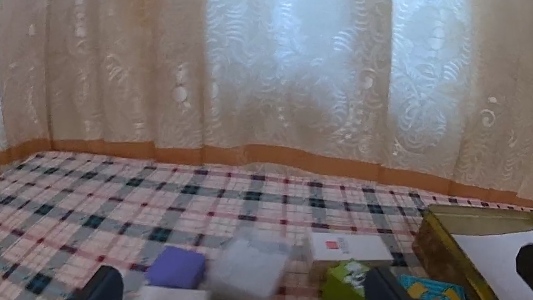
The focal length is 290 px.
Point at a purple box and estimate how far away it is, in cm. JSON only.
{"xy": [177, 267], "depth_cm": 21.8}
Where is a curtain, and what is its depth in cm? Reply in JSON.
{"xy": [251, 26], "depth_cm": 36.4}
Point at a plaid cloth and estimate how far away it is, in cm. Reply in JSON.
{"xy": [61, 222], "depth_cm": 29.0}
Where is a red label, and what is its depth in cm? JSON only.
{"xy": [331, 245], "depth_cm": 25.3}
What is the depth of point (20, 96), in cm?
41.7
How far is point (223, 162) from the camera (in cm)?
45.6
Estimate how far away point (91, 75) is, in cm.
41.2
